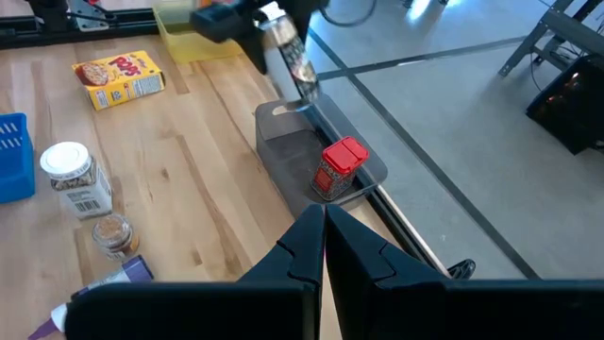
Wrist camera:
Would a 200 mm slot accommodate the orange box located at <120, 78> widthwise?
yep
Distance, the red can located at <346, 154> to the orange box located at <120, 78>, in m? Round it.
0.39 m
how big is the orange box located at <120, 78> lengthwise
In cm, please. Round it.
12 cm
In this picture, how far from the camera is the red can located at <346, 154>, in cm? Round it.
45 cm
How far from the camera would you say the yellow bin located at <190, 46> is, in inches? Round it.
24 in
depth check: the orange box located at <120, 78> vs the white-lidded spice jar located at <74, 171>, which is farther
the orange box
